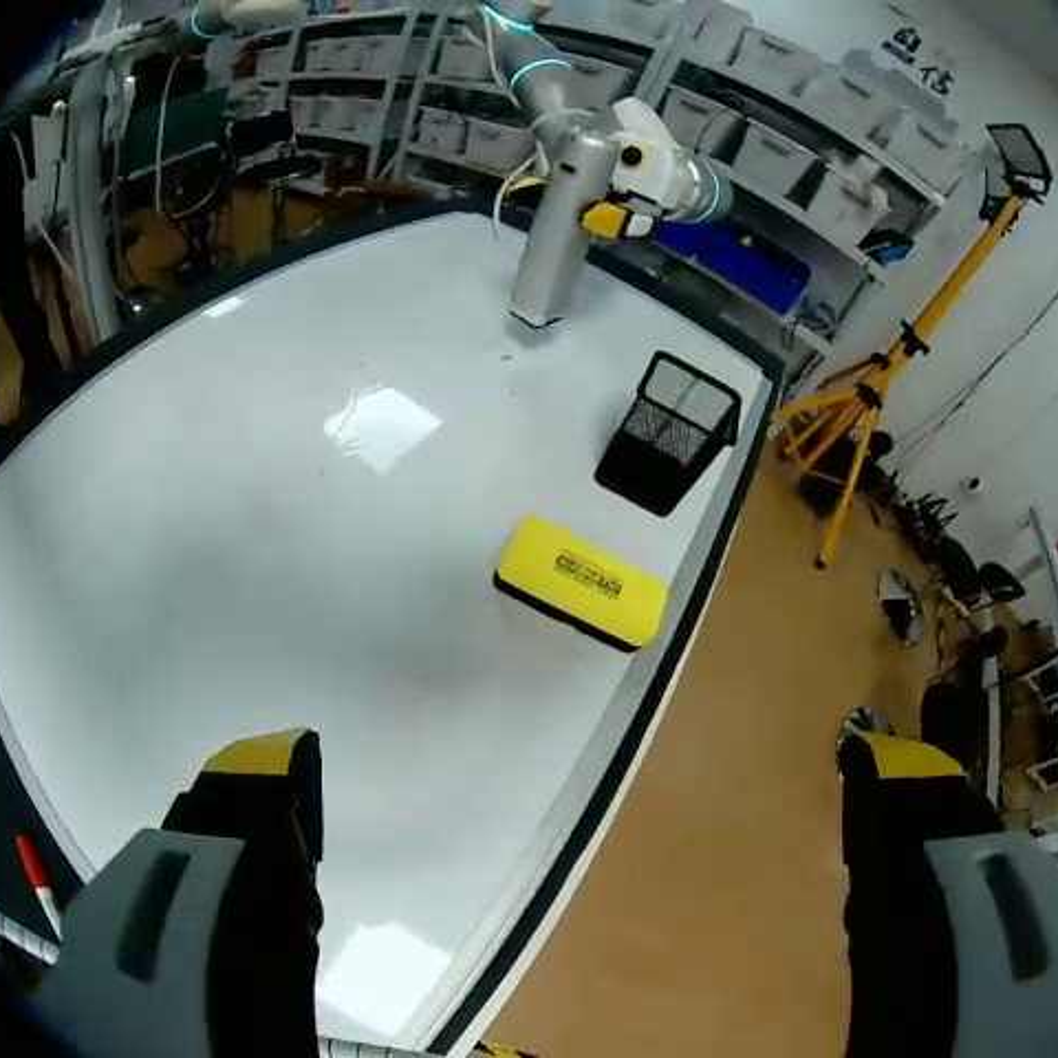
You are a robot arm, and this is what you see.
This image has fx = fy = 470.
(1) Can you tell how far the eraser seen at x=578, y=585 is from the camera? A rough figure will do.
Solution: 0.29m
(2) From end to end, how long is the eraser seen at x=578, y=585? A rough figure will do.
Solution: 0.11m
